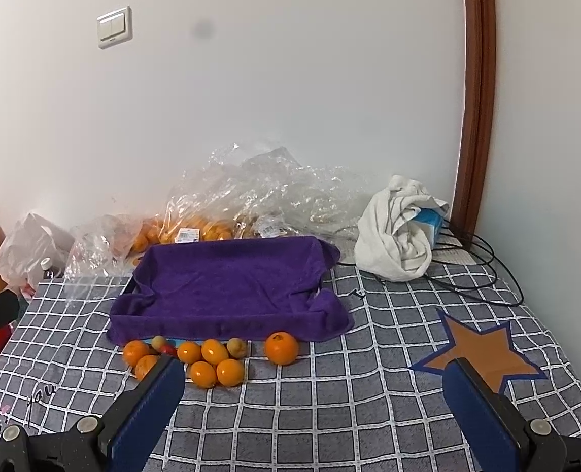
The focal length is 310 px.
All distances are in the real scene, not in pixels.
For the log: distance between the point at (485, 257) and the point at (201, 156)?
Approximately 66.1 cm.

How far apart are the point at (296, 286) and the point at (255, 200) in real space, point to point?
It comes to 24.2 cm.

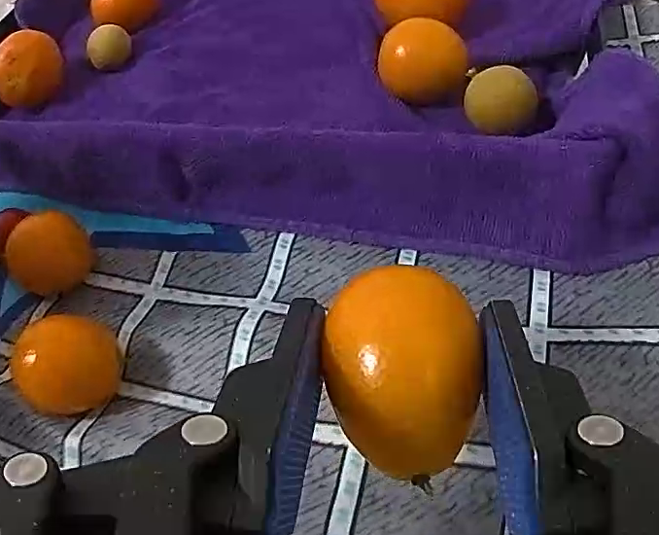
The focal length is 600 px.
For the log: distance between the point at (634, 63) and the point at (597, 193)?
Approximately 5.2 cm.

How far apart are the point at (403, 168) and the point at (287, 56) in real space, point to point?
It comes to 12.2 cm.

